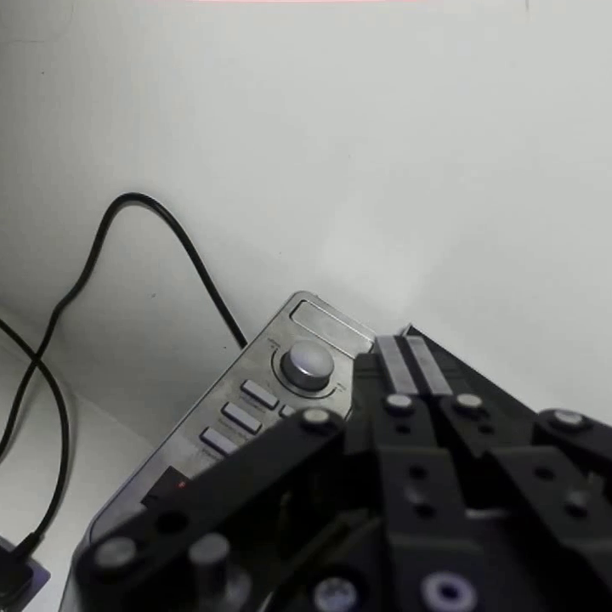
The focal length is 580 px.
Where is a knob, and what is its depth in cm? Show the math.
Position in the image: (307, 364)
Edge pixels: (287, 352), (328, 379)
Apparent span = √((328 - 287)² + (379 - 352)²) = 49 px
Physical span ≈ 3.1 cm
Depth = focal length · physical span / apparent span = 580 · 3.1 / 49 = 36.7 cm
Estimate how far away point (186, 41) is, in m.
0.39
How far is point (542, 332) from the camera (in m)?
0.39
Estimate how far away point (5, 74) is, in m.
0.47
